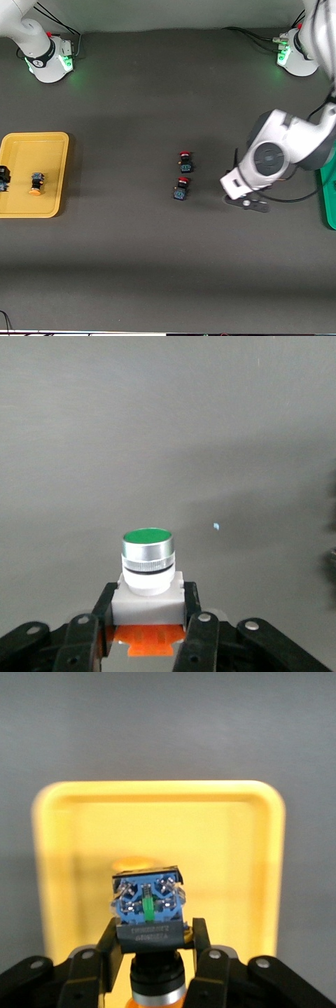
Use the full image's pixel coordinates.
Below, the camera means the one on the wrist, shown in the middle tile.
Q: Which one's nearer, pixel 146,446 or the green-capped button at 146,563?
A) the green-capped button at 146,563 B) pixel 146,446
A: A
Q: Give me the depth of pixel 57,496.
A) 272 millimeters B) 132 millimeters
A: A
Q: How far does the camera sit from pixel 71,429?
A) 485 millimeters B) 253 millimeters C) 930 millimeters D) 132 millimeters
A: B
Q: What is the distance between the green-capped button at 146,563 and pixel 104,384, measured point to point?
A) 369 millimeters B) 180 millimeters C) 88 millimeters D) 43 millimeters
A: B
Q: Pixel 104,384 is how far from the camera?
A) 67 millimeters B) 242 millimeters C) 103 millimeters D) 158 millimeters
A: B
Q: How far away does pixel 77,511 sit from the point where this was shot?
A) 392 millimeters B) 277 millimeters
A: B
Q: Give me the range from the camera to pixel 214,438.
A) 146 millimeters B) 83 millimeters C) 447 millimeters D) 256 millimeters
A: D
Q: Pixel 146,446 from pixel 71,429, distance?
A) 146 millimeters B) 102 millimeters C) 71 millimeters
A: C
